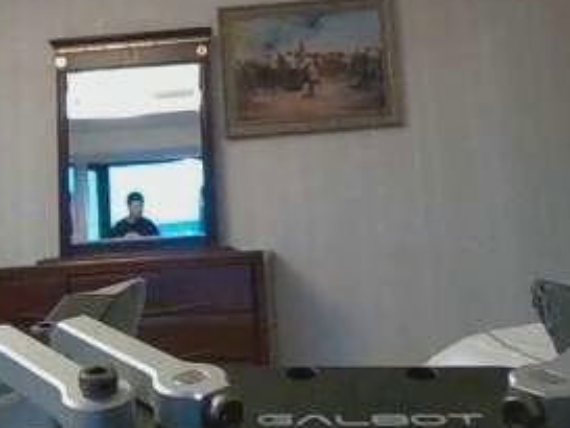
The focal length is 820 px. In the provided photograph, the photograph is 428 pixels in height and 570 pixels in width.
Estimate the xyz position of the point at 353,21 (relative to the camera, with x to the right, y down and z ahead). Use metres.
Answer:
(0.313, -0.875, 3.639)

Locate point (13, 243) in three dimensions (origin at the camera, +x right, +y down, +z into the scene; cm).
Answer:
(-120.2, 12.2, 368.8)

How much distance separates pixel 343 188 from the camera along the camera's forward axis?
361.8 cm

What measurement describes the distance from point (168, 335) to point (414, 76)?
1.547 m

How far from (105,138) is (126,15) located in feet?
1.910

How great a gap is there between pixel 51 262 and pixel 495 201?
1.884 metres

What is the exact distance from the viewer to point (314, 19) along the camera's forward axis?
11.970 feet

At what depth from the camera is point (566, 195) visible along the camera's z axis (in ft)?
11.673

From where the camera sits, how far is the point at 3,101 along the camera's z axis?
3.717 m

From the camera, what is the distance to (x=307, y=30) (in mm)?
3647

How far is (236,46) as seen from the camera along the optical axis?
3.664 m

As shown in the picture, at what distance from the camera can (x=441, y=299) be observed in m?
3.572

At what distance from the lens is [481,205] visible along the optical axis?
3.579 meters

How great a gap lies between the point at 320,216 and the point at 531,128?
1.011m

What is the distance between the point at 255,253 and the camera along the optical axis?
3.145 metres

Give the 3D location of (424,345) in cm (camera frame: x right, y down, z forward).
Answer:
(59.6, 55.0, 356.0)

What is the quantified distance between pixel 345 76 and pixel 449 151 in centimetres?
57.1

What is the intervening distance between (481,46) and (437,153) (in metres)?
0.526
